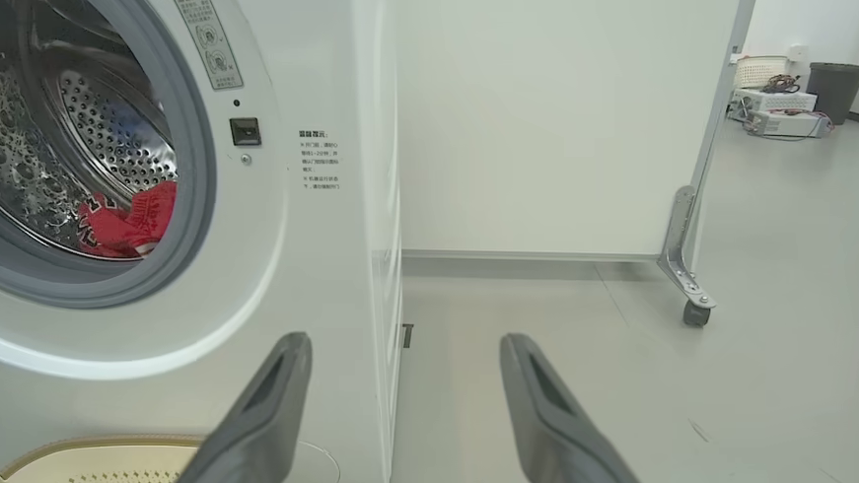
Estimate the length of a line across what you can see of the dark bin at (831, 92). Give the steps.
Physical span ≈ 20.7 cm
Opposite edges: (807, 89), (855, 96)
Apparent span = sqrt((855 - 807)^2 + (96 - 89)^2) = 49 px
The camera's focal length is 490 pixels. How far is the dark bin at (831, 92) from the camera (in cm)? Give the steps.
Depth = focal length * physical span / apparent span = 490 * 20.7 / 49 = 207.0 cm
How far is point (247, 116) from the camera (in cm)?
36.2
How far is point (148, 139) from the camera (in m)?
0.700
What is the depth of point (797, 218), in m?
1.342
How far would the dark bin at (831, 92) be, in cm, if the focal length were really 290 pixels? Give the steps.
Depth = focal length * physical span / apparent span = 290 * 20.7 / 49 = 122.5 cm
